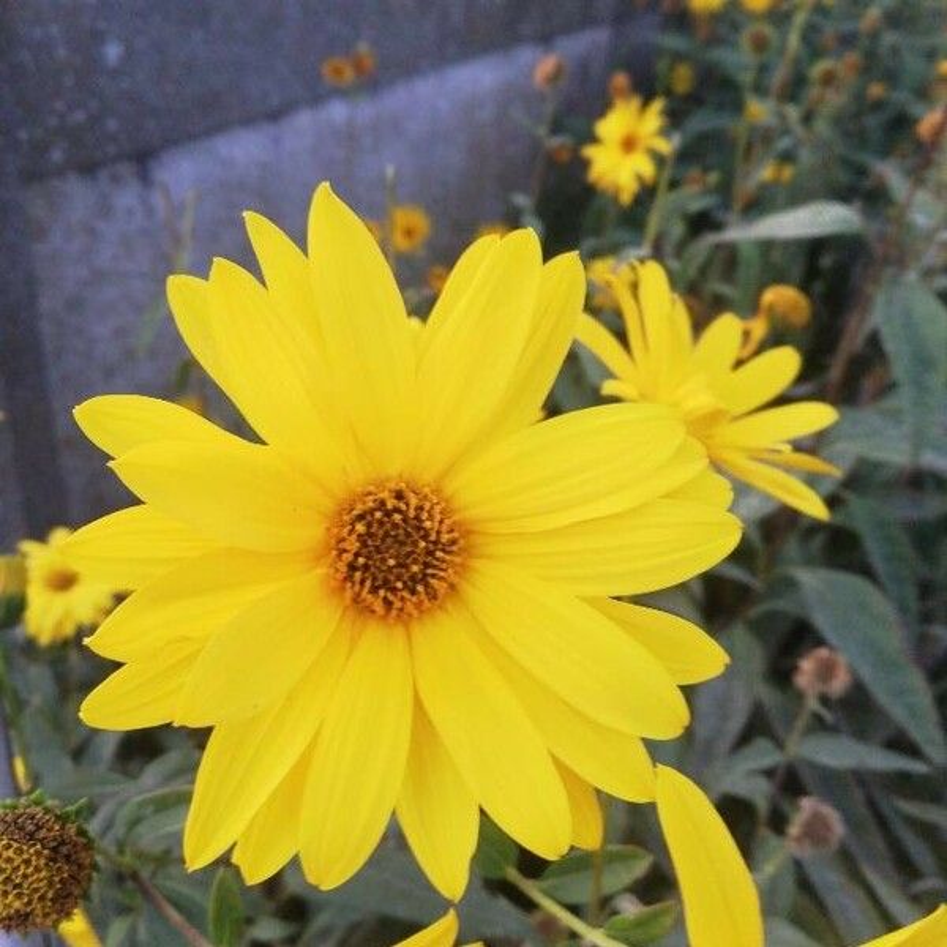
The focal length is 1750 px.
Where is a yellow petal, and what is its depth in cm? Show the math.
Pixel: (363, 329)
Edges: (325, 183), (395, 471)
Apparent size = sqrt((395 - 325)^2 + (471 - 183)^2) = 296 px
Real size: about 3.8 cm
Depth = focal length * real size / apparent size = 1750 * 3.8 / 296 = 22.5 cm
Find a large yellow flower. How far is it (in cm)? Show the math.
Pixel: (400, 564)
Edges: (318, 191), (463, 886)
Apparent size = sqrt((463 - 318)^2 + (886 - 191)^2) = 710 px
Real size: about 9.1 cm
Depth = focal length * real size / apparent size = 1750 * 9.1 / 710 = 22.4 cm
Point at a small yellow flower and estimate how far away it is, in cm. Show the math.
Pixel: (714, 389)
Edges: (613, 291), (827, 512)
Apparent size = sqrt((827 - 613)^2 + (512 - 291)^2) = 308 px
Real size: about 4.8 cm
Depth = focal length * real size / apparent size = 1750 * 4.8 / 308 = 27.3 cm
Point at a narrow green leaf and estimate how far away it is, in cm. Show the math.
Pixel: (873, 649)
Edges: (816, 568), (946, 759)
Apparent size = sqrt((946 - 816)^2 + (759 - 568)^2) = 231 px
Real size: about 4.8 cm
Depth = focal length * real size / apparent size = 1750 * 4.8 / 231 = 36.4 cm
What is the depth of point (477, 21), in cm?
54.5
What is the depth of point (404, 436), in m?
0.231
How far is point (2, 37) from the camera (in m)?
0.365
